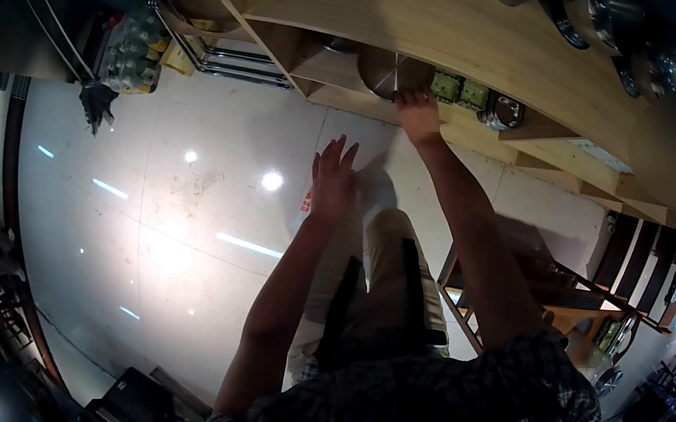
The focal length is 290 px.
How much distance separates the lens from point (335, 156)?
0.488m

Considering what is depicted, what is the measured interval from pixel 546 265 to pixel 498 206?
47.2 centimetres

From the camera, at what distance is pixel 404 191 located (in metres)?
1.125

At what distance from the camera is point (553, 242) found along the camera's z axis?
118.9 centimetres

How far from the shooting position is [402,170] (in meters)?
1.133

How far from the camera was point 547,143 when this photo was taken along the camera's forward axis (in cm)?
70.2

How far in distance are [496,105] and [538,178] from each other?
0.812 meters

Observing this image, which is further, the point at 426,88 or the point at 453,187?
the point at 426,88

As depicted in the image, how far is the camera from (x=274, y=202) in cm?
124.1

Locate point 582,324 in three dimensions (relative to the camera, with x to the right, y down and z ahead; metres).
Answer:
(0.761, 0.396, 0.622)

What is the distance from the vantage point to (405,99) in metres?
0.524

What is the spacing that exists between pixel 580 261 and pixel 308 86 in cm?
175.7

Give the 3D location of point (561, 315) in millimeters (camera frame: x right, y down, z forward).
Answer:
(603, 311, 582)

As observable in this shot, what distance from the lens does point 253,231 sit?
125.5 cm

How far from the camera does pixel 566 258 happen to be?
3.997 ft

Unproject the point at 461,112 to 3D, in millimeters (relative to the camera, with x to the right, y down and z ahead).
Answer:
(311, -247, 650)

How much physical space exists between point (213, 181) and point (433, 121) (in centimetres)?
99.8

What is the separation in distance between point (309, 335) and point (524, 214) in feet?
3.724

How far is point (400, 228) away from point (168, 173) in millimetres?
1077
